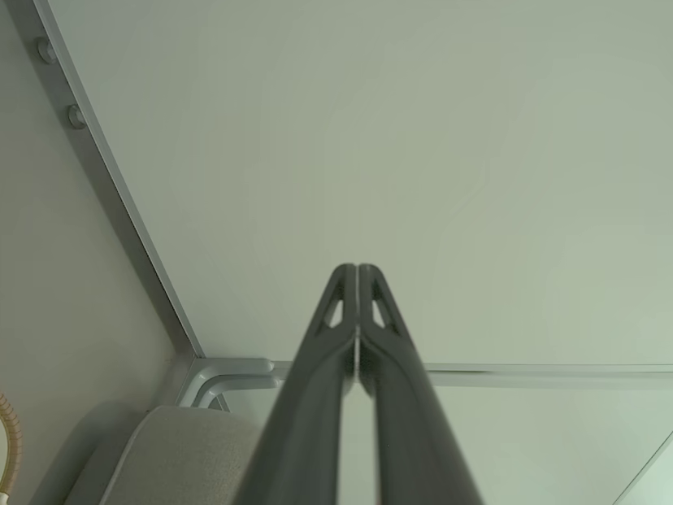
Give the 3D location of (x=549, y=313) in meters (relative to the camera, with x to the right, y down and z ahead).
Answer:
(0.394, 0.112, 0.717)

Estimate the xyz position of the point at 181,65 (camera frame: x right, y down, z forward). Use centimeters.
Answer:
(-20.6, -25.1, 52.9)

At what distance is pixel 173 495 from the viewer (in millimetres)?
553

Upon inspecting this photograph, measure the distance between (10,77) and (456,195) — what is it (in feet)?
2.138

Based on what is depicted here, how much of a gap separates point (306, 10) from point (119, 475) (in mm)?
699

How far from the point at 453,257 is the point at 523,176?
0.171 meters

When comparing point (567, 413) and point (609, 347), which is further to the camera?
point (567, 413)

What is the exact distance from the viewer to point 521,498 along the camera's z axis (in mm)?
1126

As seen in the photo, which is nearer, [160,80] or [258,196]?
[160,80]

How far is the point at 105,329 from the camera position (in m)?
0.708

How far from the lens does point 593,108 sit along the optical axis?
498 mm

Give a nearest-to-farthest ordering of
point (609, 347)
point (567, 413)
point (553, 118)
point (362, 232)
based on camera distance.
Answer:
1. point (553, 118)
2. point (362, 232)
3. point (609, 347)
4. point (567, 413)

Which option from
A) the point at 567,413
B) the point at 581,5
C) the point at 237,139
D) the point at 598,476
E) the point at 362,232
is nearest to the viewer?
the point at 581,5

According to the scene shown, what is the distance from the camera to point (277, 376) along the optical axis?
89.7cm

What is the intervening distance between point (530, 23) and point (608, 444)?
3.204 ft

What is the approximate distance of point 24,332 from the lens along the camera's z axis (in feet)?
1.799

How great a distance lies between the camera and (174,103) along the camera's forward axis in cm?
56.1

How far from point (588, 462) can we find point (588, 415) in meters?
0.218

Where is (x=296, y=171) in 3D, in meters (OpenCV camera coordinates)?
(-0.060, -0.124, 0.604)

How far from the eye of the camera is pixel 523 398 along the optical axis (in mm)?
865

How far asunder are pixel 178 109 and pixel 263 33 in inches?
6.56

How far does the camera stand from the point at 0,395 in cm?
36.0

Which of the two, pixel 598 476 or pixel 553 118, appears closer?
pixel 553 118
